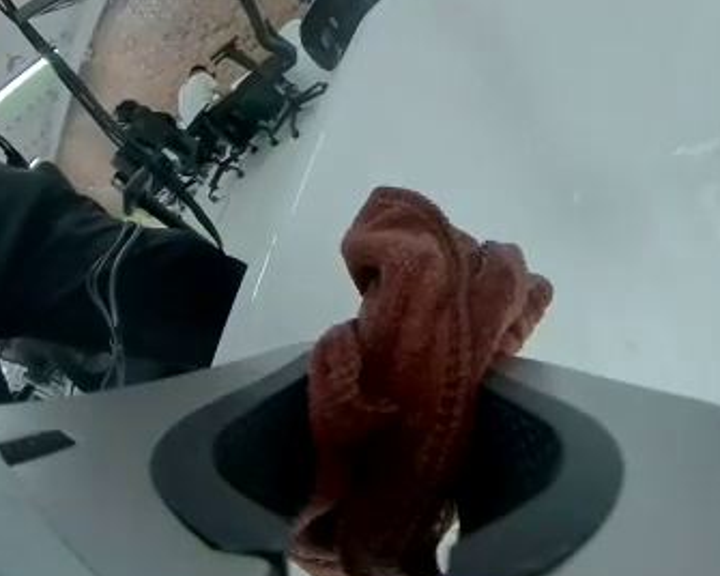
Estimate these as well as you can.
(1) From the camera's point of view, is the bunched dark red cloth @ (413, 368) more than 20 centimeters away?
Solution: no
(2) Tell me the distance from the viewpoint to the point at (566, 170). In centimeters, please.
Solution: 42.1
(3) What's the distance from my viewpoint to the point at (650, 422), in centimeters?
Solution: 5.3
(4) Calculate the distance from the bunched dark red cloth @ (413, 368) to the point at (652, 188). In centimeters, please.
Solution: 55.4
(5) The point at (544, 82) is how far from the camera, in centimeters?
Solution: 37.0
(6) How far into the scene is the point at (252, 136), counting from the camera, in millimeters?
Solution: 2506
